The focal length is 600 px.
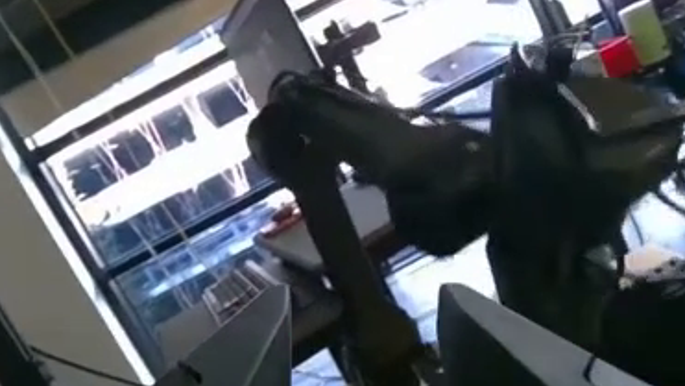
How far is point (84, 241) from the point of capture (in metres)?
3.626

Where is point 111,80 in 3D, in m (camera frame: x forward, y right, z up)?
(3.447, -1.350, 0.657)

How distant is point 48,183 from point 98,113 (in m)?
0.539

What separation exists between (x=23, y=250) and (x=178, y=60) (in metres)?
1.420

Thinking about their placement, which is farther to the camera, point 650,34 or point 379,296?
point 650,34

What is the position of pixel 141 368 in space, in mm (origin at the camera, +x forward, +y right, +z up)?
(3581, -1231, -1072)

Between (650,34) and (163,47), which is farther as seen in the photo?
(163,47)

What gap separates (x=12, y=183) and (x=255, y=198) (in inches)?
54.94

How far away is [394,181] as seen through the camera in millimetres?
370

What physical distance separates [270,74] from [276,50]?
12.8 centimetres

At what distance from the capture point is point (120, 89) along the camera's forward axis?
3464 mm

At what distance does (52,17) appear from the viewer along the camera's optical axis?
3311 mm

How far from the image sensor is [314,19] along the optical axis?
11.709 feet

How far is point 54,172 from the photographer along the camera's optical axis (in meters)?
3.538

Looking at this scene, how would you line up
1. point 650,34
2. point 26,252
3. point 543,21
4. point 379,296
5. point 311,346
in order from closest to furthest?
point 379,296 < point 311,346 < point 650,34 < point 26,252 < point 543,21

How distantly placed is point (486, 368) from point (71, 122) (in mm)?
3774

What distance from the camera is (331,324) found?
40.32 inches

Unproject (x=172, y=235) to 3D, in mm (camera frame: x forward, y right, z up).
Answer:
(3657, -1052, -263)

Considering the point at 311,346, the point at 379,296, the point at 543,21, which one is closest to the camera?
the point at 379,296

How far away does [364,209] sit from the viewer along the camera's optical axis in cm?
129.1

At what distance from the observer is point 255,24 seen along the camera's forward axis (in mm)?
1235

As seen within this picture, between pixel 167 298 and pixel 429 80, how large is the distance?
211.6cm

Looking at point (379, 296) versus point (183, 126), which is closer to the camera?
point (379, 296)
